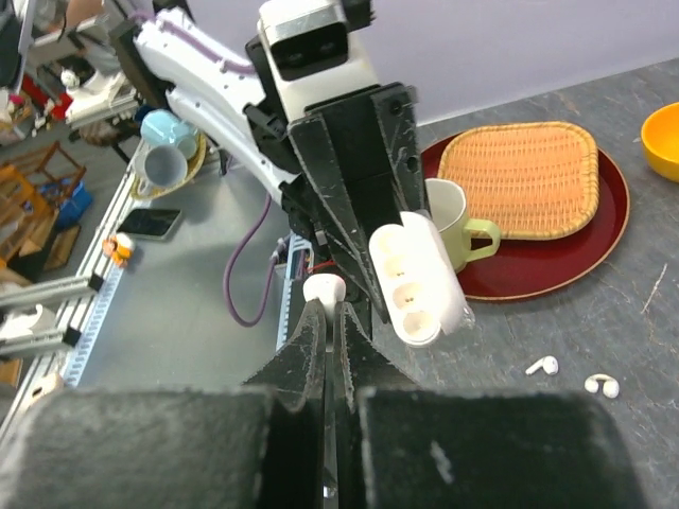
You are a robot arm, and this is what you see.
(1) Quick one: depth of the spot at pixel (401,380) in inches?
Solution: 3.2
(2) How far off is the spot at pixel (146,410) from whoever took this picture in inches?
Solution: 1.3
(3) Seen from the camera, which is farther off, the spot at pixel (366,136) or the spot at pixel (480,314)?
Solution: spot at pixel (480,314)
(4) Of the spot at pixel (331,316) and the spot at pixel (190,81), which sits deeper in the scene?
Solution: spot at pixel (190,81)
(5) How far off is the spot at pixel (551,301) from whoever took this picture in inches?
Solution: 18.3
